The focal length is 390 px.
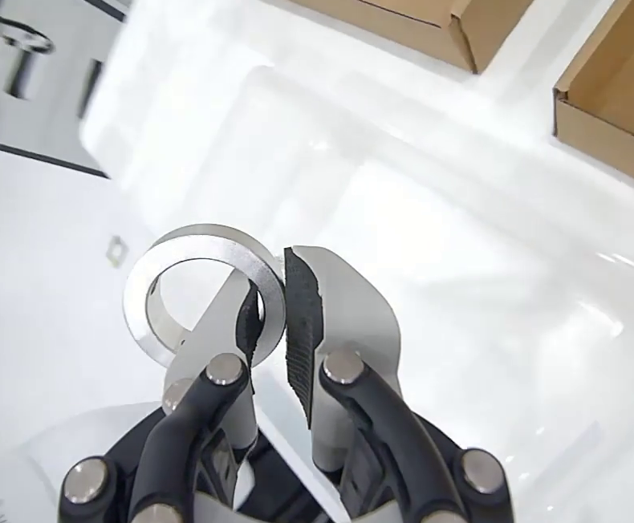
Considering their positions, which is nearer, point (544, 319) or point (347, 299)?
point (347, 299)

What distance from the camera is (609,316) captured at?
23.2 centimetres

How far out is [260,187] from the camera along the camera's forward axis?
391mm

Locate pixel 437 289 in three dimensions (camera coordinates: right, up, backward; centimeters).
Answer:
(8.7, -2.2, -28.8)

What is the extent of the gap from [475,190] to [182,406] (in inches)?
10.22

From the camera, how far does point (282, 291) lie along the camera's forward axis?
125 mm

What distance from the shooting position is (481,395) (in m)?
0.264

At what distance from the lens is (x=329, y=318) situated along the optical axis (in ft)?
0.320

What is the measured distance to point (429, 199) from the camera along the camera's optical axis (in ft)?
0.979

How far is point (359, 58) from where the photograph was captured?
0.344m

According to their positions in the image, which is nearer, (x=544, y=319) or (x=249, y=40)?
(x=544, y=319)

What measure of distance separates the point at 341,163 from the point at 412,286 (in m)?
0.126

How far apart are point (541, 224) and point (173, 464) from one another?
0.869 feet

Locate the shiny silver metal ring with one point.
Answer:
(201, 241)

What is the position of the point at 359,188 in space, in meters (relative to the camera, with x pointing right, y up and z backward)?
(0.032, 0.061, -0.331)

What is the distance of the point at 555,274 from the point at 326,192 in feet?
0.632

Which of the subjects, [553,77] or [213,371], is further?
[553,77]

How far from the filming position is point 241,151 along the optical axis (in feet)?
1.352
